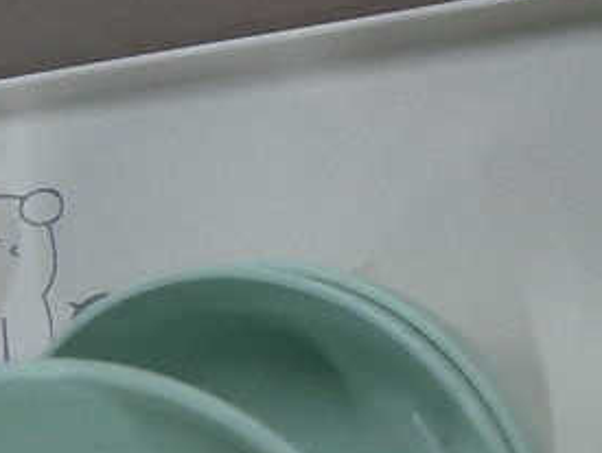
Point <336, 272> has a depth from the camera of 11.2 inches.
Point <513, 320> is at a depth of 10.2 inches.
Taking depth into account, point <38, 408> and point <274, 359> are 3.4 inches apart.
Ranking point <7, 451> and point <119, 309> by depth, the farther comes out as point <119, 309>.
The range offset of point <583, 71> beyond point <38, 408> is 2.1 inches.
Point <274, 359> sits 10.7 inches from the camera.
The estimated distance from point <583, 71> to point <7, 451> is 6.3 inches.
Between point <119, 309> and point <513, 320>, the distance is 4.2 inches.
